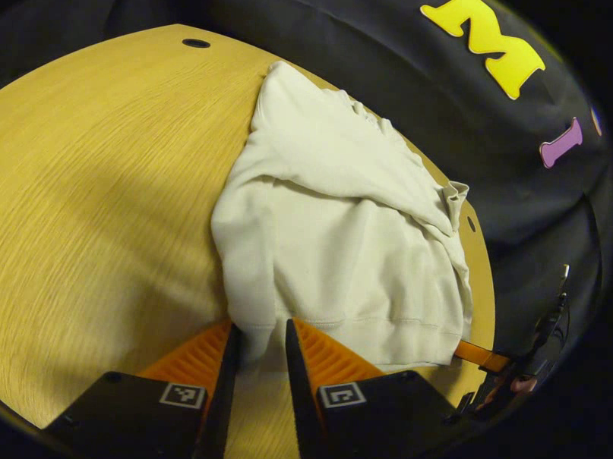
When the spot at pixel column 107, row 154 and the wooden table at column 70, row 212 are compared by camera distance, the farther is the spot at pixel column 107, row 154.
The cream sweatshirt at column 343, row 250 appears at a camera distance of 7.5 inches.
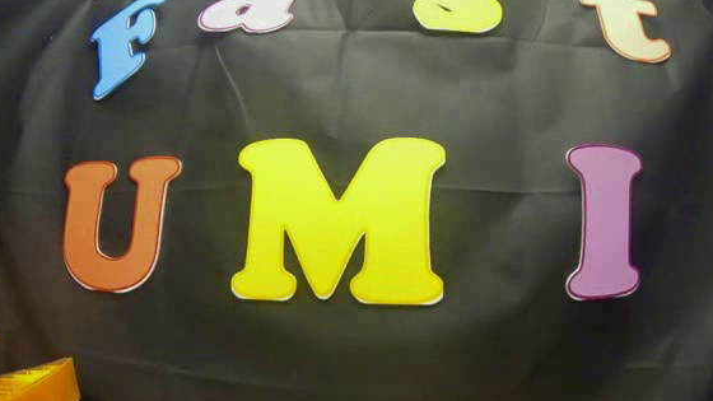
When the spot at pixel column 214, row 164 and the spot at pixel column 345, row 390 are compared by camera distance, the farther is the spot at pixel column 214, row 164.
The spot at pixel column 96, row 381 appears at a camera distance of 26.3 inches.
